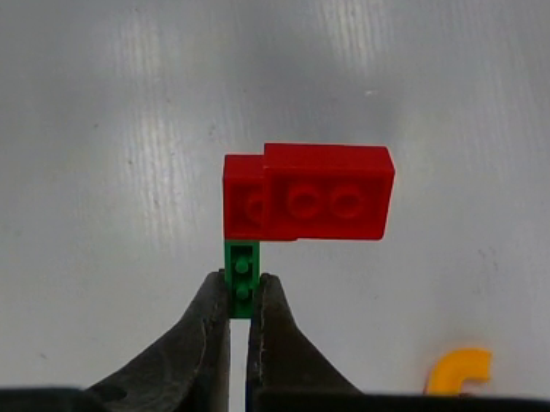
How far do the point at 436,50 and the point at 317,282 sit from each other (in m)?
0.157

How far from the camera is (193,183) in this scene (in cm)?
35.5

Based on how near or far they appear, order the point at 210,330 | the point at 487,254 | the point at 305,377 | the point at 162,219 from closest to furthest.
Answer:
the point at 305,377 < the point at 210,330 < the point at 487,254 < the point at 162,219

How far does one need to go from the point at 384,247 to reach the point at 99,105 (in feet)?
0.656

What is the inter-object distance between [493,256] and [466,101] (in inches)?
3.64

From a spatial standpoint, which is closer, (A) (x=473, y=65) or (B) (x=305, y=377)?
(B) (x=305, y=377)

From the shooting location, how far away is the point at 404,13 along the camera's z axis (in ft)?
1.151

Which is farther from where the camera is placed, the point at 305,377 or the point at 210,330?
the point at 210,330

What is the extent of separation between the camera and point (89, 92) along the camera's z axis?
368 mm

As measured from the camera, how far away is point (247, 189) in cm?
11.4

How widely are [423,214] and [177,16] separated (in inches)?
7.79

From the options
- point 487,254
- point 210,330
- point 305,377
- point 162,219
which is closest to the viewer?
point 305,377

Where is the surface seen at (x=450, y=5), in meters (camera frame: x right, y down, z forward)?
(0.106, -0.121, 0.348)

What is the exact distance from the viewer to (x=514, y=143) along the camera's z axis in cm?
33.6

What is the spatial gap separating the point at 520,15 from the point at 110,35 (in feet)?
0.835

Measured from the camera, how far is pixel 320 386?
0.079 metres

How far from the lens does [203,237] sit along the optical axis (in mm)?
351

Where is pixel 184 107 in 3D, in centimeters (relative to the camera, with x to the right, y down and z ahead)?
(-5.7, -6.2, 36.0)

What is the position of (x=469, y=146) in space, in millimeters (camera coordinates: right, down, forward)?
(114, -35, 339)

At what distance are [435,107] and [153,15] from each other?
18.7cm

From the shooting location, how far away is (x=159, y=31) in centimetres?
36.7

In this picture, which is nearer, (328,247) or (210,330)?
(210,330)

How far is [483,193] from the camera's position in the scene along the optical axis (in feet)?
1.101
